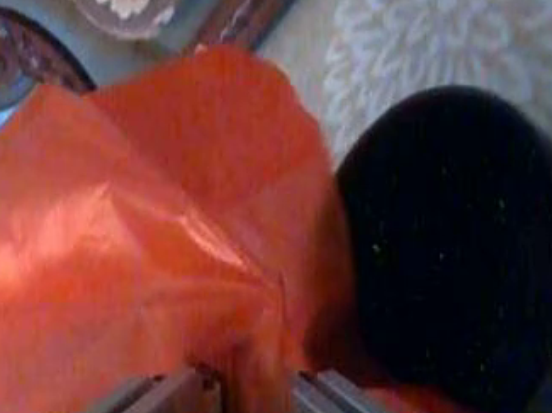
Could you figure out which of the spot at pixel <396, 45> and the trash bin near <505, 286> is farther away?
I think the spot at pixel <396, 45>.
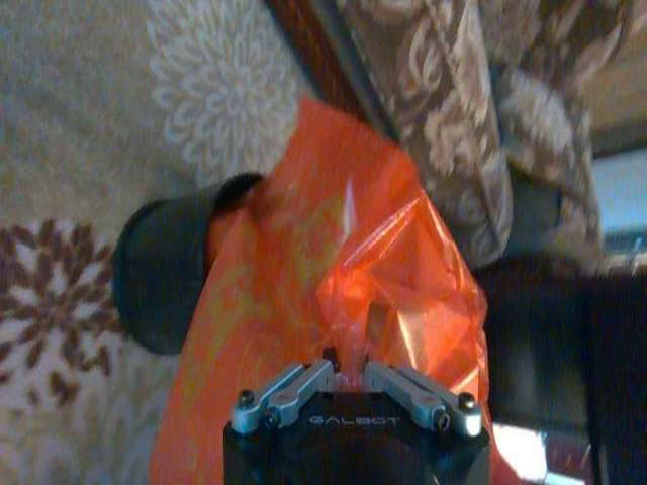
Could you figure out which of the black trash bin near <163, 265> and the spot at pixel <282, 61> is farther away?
I think the spot at pixel <282, 61>.
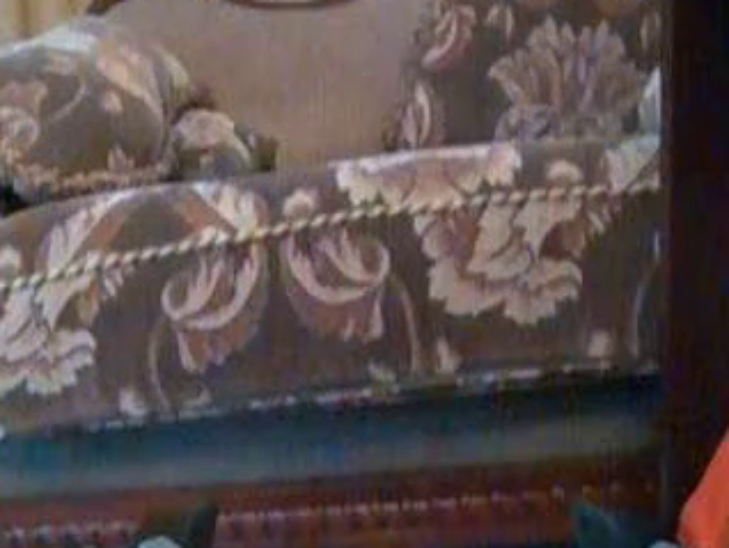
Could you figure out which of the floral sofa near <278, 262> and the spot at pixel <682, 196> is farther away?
I think the floral sofa near <278, 262>.
